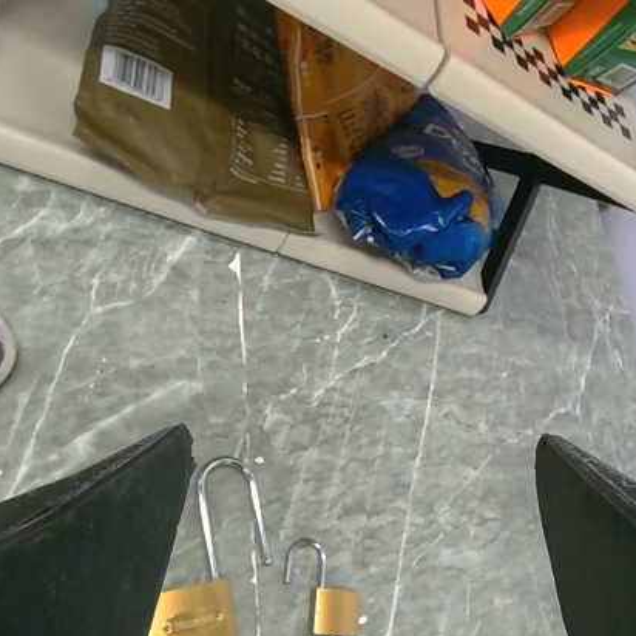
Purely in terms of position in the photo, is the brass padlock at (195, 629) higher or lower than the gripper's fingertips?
lower
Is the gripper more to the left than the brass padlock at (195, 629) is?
no
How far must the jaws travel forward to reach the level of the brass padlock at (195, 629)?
about 0.030 metres
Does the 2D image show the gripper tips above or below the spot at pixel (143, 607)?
above
